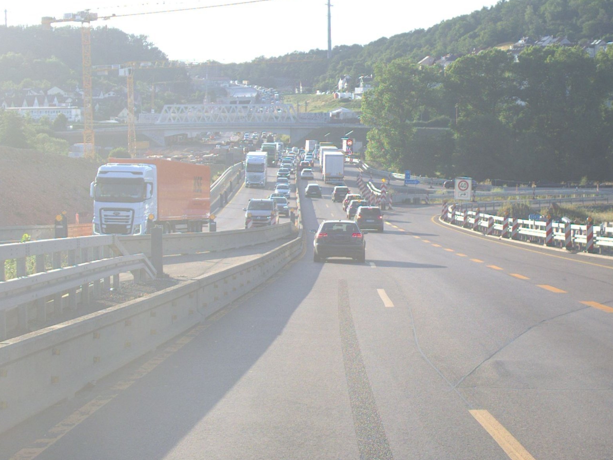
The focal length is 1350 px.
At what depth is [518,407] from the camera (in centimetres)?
1136

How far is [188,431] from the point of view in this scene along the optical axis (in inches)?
392

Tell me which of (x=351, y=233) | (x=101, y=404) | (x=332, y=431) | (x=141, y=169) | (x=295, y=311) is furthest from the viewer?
(x=141, y=169)

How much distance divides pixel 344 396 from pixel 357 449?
9.12ft

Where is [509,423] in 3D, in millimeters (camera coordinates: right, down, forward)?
(1558, 1479, 10380)

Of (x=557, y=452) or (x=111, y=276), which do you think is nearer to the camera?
(x=557, y=452)

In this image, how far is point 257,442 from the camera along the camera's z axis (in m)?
9.57

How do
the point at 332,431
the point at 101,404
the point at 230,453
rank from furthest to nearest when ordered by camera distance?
1. the point at 101,404
2. the point at 332,431
3. the point at 230,453

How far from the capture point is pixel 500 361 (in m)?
15.1

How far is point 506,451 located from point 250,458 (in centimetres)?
176

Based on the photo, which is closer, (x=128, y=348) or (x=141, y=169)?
(x=128, y=348)

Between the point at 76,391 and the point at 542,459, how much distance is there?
13.5 ft

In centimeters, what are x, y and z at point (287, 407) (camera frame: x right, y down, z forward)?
(-15, 146, 1119)

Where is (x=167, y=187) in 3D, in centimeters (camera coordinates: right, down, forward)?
(-674, -204, 6554)

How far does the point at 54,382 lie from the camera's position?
34.7 feet

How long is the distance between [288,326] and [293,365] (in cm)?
481

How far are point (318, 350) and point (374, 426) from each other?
551 centimetres

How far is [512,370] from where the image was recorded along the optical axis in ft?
45.9

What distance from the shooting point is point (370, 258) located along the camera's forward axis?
44.1 m

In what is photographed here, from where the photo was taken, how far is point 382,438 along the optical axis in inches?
382

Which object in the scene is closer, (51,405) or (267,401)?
(51,405)

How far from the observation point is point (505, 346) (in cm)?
1685

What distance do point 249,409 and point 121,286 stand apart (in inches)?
625
